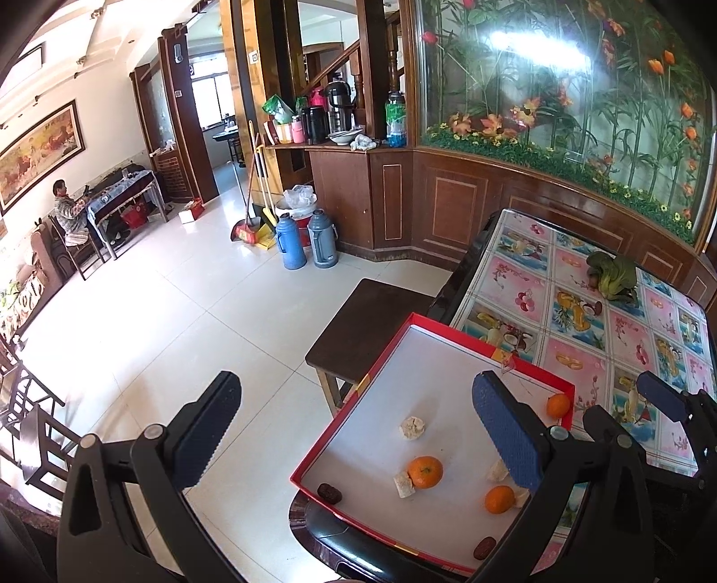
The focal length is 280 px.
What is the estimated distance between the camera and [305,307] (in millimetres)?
1510

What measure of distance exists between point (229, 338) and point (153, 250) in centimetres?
178.4

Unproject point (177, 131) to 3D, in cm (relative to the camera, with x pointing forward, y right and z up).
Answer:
(233.5, -213.0, 195.6)

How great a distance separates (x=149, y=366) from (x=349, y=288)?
1299 millimetres

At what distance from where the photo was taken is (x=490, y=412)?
8.8 cm

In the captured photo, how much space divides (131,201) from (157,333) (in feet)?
8.387

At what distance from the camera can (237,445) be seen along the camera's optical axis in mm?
938

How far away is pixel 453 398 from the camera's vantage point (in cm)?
30.2

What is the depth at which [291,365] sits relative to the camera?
1229 millimetres

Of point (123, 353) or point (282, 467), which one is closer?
point (282, 467)

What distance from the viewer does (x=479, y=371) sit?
328 mm

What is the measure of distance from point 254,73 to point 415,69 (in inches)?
43.20

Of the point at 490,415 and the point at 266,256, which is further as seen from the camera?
the point at 266,256

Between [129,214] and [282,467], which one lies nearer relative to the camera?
[282,467]

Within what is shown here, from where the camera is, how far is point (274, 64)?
1.321 m

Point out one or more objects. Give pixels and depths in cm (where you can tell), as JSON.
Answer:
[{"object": "red-rimmed tray", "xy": [448, 331], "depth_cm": 35.1}, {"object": "dark wooden stool", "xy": [371, 323], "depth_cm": 77.4}, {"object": "person", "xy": [67, 210]}]

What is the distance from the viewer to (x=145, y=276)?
1.904 meters

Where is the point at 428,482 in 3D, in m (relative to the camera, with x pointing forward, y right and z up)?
(0.213, 0.070, -0.178)
